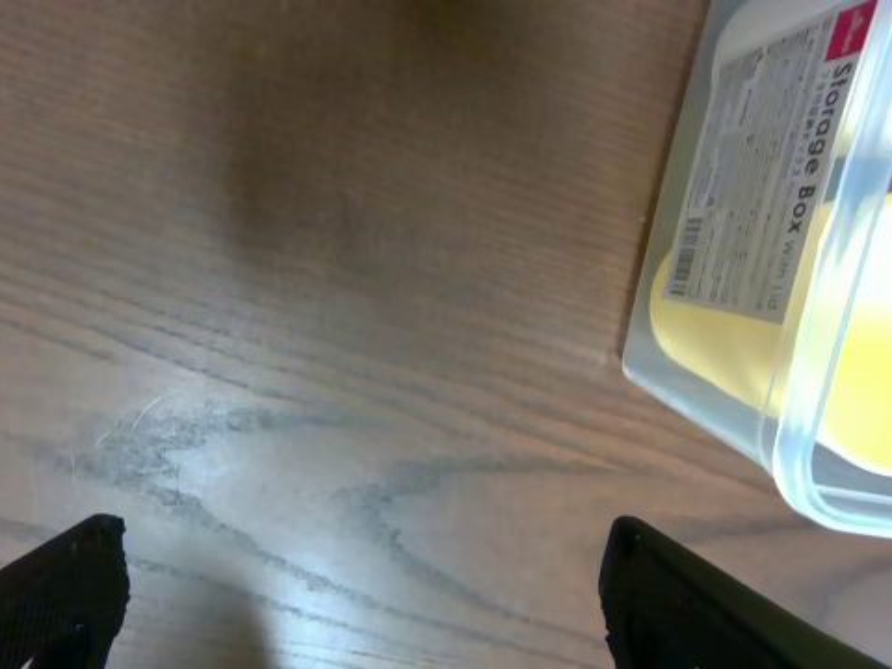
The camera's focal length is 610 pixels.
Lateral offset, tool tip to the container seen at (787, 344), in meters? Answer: 0.094 meters right to line up with the container seen at (787, 344).
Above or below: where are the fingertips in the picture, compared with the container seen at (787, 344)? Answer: In the picture, the fingertips are below the container seen at (787, 344).
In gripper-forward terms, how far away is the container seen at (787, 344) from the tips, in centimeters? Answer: Around 4.9 centimeters forward.
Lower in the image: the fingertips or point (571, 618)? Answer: Point (571, 618) is lower in the image.
